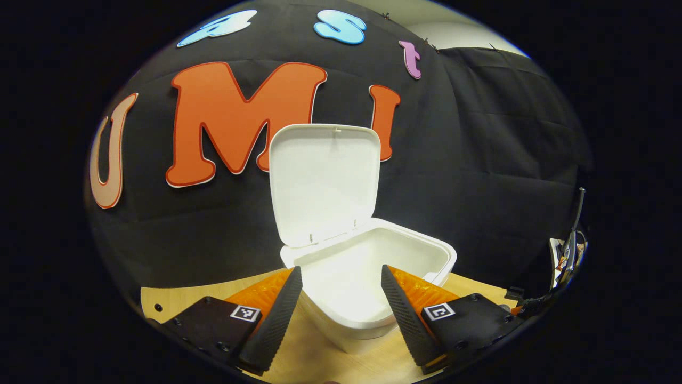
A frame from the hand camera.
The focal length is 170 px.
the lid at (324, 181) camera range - 0.268 metres.
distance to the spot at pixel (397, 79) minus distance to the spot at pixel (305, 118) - 0.115 metres.
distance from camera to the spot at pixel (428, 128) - 0.622 metres.
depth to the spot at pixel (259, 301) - 0.079 metres.
